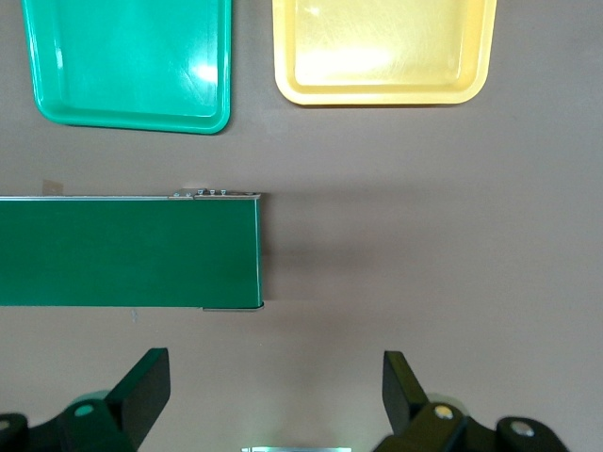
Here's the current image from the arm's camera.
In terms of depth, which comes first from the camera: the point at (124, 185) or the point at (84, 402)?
the point at (84, 402)
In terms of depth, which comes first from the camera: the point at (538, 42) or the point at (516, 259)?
the point at (538, 42)
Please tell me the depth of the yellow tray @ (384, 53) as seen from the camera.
about 0.469 m
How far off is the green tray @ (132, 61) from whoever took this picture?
about 0.475 m
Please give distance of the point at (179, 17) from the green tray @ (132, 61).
about 0.085 m
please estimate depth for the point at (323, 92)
about 0.468 m
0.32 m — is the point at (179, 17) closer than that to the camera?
no
